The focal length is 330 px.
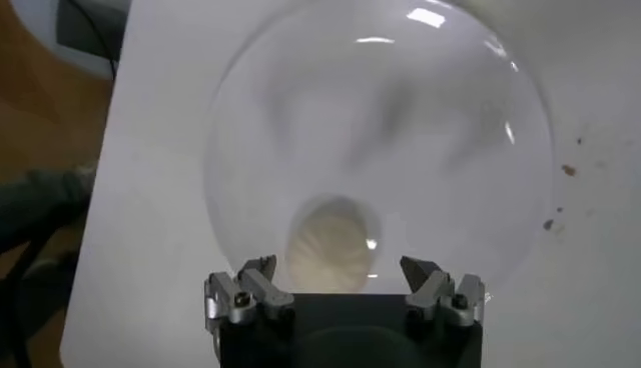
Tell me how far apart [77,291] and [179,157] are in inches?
6.76

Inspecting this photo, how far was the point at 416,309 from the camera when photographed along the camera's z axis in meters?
0.146

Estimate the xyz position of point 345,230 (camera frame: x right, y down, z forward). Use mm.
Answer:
(20, 44, 318)

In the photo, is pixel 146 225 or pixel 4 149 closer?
pixel 146 225

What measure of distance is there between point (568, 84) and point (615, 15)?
7.2cm

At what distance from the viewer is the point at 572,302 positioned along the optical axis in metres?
0.326

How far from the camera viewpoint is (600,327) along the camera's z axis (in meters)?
0.328

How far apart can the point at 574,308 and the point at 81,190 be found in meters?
1.199

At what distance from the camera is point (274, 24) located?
30.4 cm

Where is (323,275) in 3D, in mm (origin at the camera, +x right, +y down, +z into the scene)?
(-1, 88, 321)

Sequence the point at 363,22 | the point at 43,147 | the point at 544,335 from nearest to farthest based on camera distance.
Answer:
the point at 363,22 → the point at 544,335 → the point at 43,147

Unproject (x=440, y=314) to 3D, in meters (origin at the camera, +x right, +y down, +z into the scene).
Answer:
(0.053, 0.059, 0.150)

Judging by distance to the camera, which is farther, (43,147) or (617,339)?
(43,147)

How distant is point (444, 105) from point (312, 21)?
0.141 meters

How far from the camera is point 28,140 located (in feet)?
3.484

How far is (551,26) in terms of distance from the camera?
0.301 meters

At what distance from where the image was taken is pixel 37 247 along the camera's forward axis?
2.059ft

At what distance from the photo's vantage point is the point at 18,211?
32.37 inches

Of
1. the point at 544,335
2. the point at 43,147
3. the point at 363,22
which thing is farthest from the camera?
the point at 43,147

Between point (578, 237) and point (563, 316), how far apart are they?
3.21 inches

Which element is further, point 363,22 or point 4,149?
point 4,149

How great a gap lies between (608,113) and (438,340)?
31.3 cm

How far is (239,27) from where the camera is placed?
30.4 centimetres
